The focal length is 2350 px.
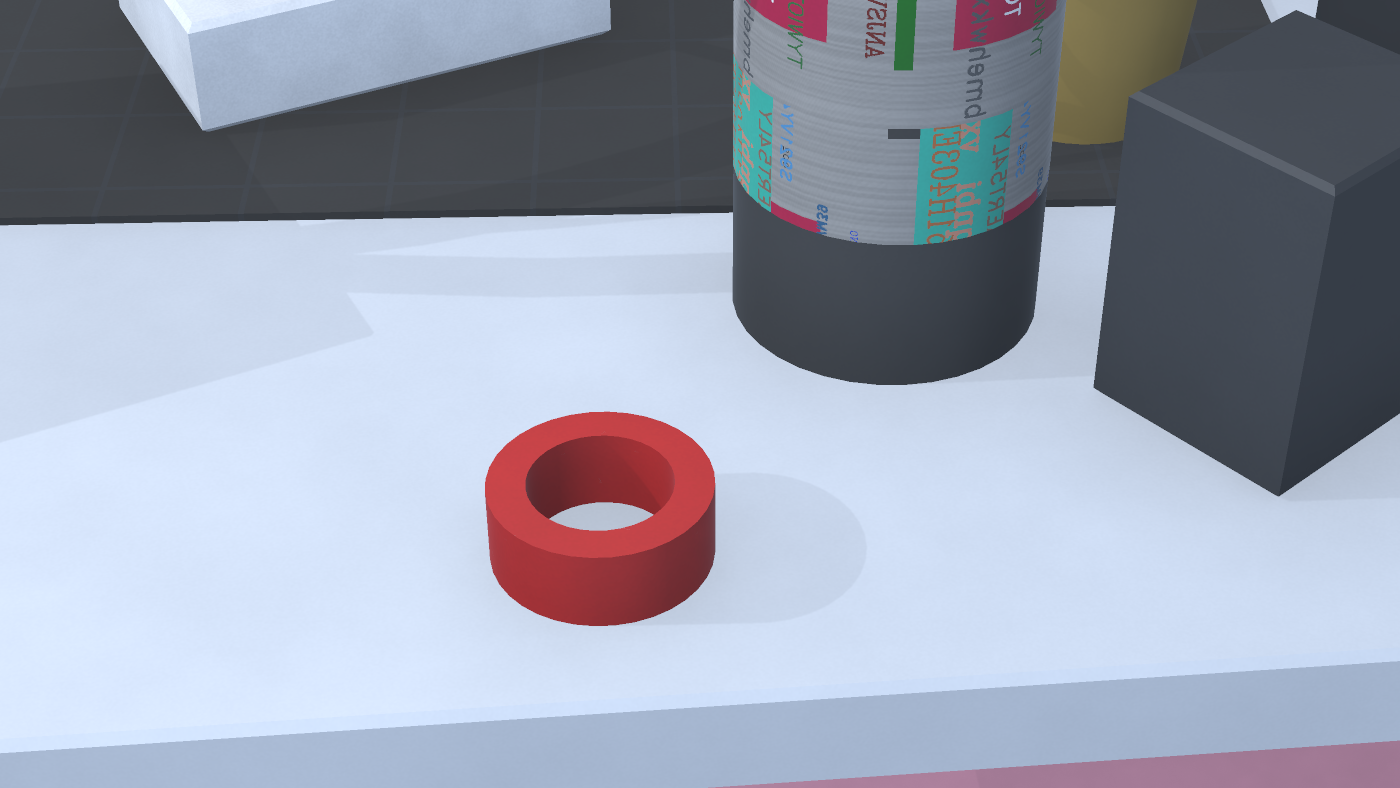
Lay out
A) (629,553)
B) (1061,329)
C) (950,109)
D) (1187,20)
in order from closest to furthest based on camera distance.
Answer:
(629,553) → (950,109) → (1061,329) → (1187,20)

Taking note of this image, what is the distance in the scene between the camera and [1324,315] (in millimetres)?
499

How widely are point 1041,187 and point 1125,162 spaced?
37 millimetres

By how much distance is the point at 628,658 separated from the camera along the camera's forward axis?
0.486m

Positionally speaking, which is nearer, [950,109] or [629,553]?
[629,553]

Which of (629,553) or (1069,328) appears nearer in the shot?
(629,553)

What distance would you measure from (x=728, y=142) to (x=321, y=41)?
4.56 inches

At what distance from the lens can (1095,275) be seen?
1.960 ft

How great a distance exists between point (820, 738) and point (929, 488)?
0.071m

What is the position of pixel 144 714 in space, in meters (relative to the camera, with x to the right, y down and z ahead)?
(-0.112, 0.065, 0.474)

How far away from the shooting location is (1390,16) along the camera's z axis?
629mm

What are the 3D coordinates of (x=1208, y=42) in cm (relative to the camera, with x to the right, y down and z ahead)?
(14.9, -10.3, 68.9)

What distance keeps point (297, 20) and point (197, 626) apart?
0.694 ft

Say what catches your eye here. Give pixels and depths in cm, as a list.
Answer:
- block (1260, 251): 49.9 cm

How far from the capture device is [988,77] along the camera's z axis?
515mm

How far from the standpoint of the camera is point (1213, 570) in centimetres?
50.8

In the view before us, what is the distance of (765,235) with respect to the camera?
0.554m

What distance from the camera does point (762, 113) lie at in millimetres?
535
